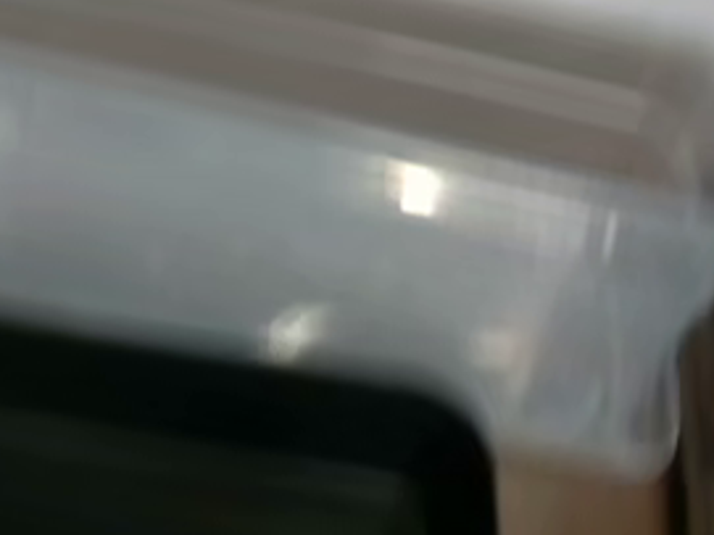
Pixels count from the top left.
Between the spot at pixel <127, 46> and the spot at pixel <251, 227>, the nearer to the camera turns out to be the spot at pixel <251, 227>.
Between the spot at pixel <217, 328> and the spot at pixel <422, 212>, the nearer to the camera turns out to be the spot at pixel <422, 212>.
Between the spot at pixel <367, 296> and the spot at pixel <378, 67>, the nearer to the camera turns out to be the spot at pixel <367, 296>.
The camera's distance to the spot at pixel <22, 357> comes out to 9.7 in.
